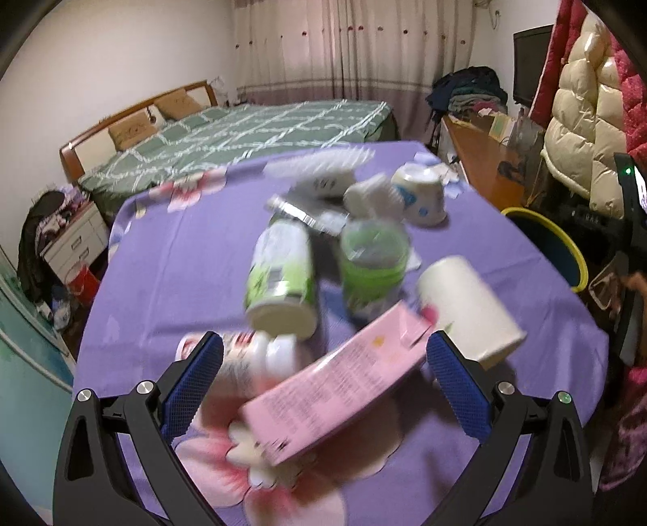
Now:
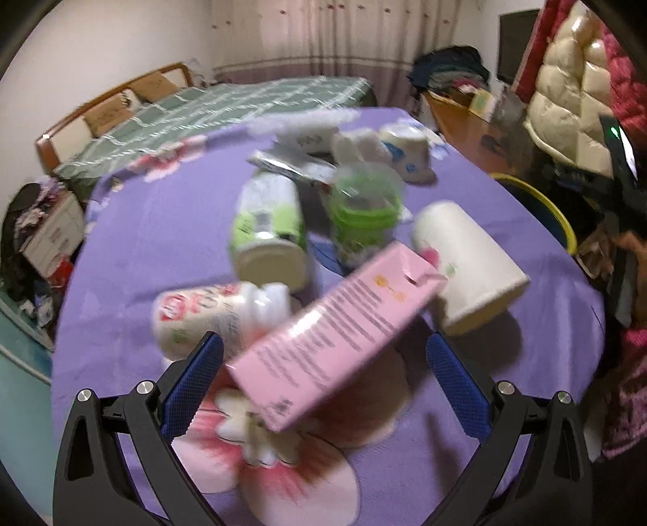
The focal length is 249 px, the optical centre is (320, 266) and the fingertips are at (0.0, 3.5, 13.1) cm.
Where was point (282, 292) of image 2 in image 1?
[290, 346]
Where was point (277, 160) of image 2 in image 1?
[291, 208]
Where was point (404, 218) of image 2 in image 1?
[412, 267]
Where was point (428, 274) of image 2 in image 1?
[422, 336]
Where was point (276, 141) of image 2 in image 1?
[291, 186]
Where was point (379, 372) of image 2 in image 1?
[373, 418]
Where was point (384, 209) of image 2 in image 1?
[389, 268]
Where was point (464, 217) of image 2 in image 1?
[467, 273]
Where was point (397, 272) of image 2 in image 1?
[394, 333]
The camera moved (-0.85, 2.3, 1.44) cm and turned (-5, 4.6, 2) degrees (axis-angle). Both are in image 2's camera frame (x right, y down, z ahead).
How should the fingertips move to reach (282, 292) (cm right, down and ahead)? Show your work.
In image 1: (290, 346)
Lens distortion: too large to triangulate
Depth by eye ≈ 14.0 cm
Right of the camera = (x - centre x) * depth / focal length = (282 - 320) * 14.0 / 249 = -2.1 cm
Down from the camera = (y - centre y) * depth / focal length = (292 - 266) * 14.0 / 249 = 1.5 cm
Offset = (right, down, depth) - fingertips = (-2.1, 1.5, 14.0) - (0.0, 3.5, 13.1) = (-2.1, -2.0, 0.9) cm
Between the fingers? maybe
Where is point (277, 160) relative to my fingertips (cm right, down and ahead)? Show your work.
In image 1: (291, 208)
Lens distortion: too large to triangulate
Depth by eye ≈ 22.3 cm
Right of the camera ≈ -4.2 cm
Down from the camera ≈ -10.2 cm
Offset = (right, down, depth) - fingertips = (-4.2, -10.2, 22.3) - (0.0, 3.5, 13.1) = (-4.2, -13.7, 9.2) cm
Between the fingers? no
